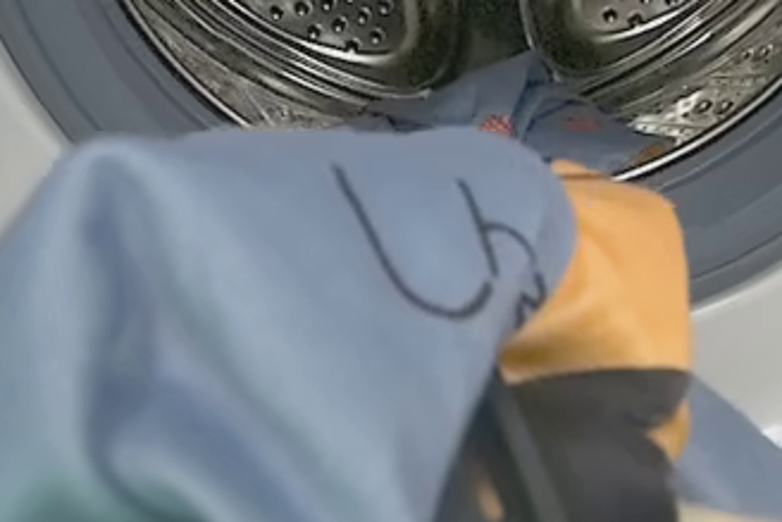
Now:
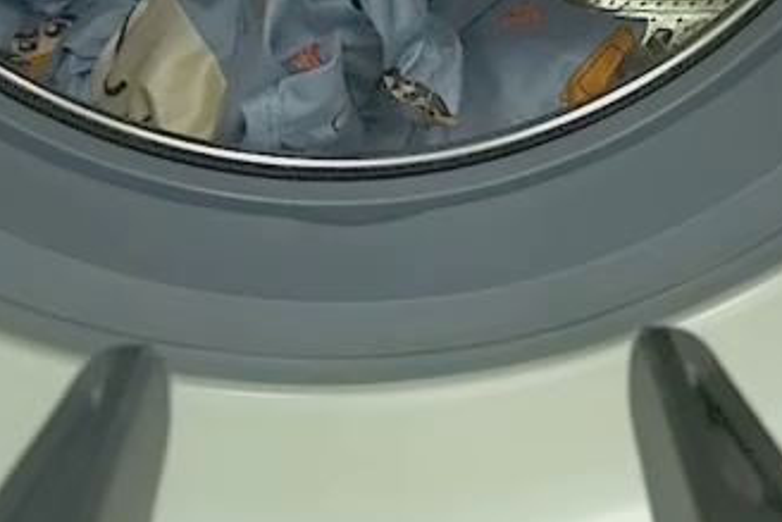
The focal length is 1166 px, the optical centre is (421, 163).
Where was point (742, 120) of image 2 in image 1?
[719, 187]
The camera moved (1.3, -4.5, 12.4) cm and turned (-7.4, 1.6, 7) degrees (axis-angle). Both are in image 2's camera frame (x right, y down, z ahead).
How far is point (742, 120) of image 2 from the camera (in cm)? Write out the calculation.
In image 1: (719, 187)
Lens distortion: small
Corrected for the turn = (719, 187) rotated by (7.4, -1.6, -7) degrees = (678, 2)
Parallax in y = 2 − 120 = -118 px
Pixels from centre = 2 − 163 = -161 px
Depth = (focal length × move down − pixels from centre × move ahead) ÷ parallax = (1166 × (-4.5) − (-161) × 12.4) ÷ (-118) = (-5247 − (-1996.4)) ÷ (-118) = -3250.6 ÷ (-118) = 27.5 cm
